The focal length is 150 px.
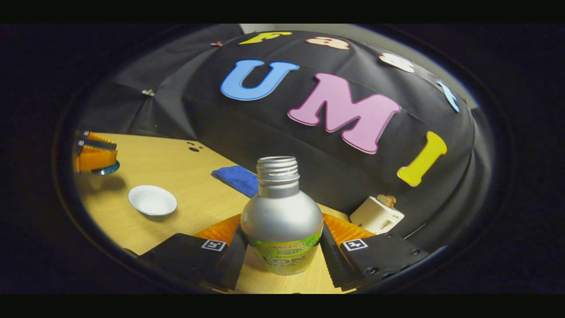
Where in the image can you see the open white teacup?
(152, 201)

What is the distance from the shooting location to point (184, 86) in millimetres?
424

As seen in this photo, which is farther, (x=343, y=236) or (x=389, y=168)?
(x=389, y=168)

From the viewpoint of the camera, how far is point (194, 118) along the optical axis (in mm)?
533

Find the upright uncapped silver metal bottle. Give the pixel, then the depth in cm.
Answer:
[281,216], 8.7 cm

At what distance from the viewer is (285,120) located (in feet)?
1.694

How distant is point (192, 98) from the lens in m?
0.472

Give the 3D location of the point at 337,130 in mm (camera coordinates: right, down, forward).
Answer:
(197, -134, 478)

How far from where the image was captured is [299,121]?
50.2 centimetres

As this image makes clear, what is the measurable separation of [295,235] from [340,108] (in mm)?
511

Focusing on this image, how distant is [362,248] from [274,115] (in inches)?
21.25

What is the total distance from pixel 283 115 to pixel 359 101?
1.006ft

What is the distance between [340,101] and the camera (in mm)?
451

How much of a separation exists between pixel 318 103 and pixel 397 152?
393 mm

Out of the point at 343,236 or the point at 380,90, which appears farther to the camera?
the point at 380,90

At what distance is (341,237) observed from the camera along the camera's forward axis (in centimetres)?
8.4

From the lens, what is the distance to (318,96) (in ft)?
1.521

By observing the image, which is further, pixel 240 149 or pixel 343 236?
pixel 240 149

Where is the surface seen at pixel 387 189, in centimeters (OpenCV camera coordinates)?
(45.4, 13.4, 48.1)
